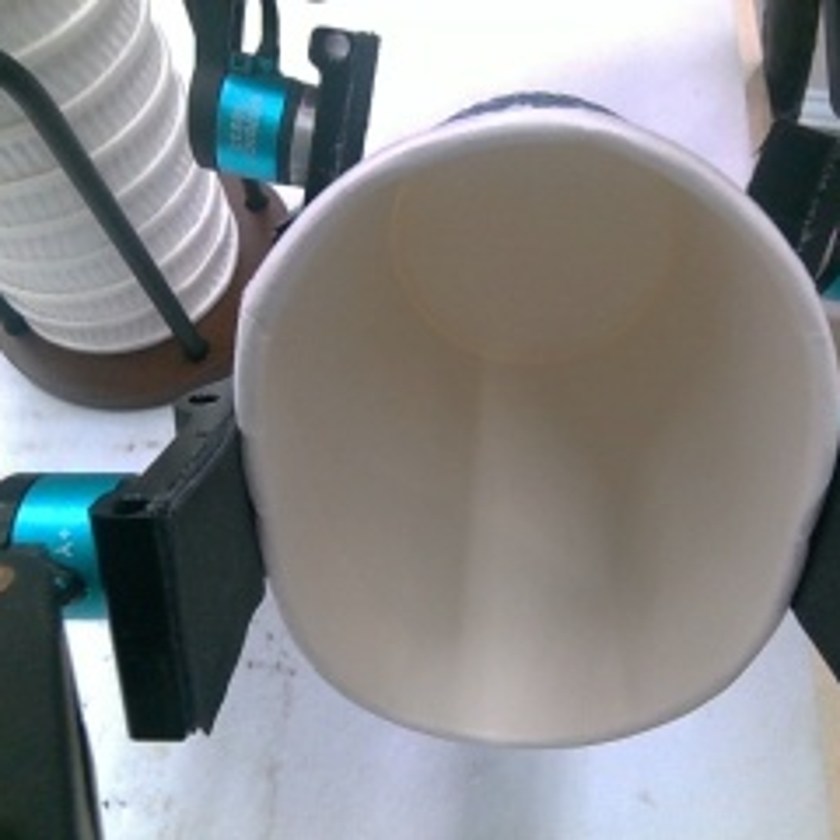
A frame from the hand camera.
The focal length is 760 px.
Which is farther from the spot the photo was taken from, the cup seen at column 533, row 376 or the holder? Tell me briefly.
The holder lies farther out.
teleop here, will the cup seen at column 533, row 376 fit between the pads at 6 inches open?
yes
